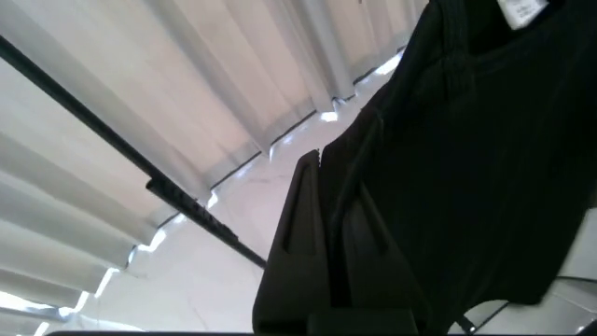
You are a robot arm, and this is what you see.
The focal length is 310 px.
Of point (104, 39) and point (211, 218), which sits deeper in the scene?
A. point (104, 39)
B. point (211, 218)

A

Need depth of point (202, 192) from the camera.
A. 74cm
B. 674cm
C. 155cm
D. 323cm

C

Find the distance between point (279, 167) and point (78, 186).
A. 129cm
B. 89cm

B

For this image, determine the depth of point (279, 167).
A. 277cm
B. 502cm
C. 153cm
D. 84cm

C

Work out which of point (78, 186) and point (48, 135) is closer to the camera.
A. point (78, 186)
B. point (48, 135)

B

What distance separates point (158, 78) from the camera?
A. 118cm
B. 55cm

A

